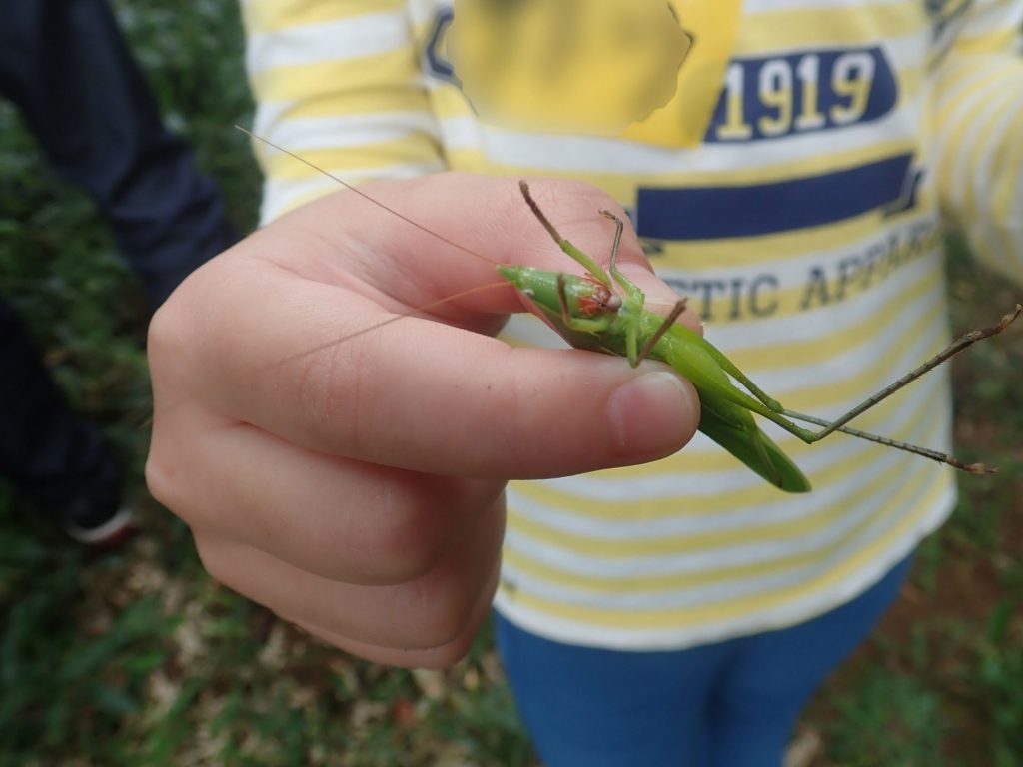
- depth to the green katydid at column 681, row 348: 15.1 cm
- foreground pick, the surface at column 443, row 522 vs the surface at column 372, row 42: the surface at column 443, row 522
- estimated 3D distance, the surface at column 794, row 118 to the green katydid at column 681, row 348: 6.3 cm
- depth excess of the surface at column 545, row 610 over the surface at column 794, row 118: 3.0 cm
- distance between the surface at column 443, row 522 and the surface at column 545, row 610: 8.1 cm
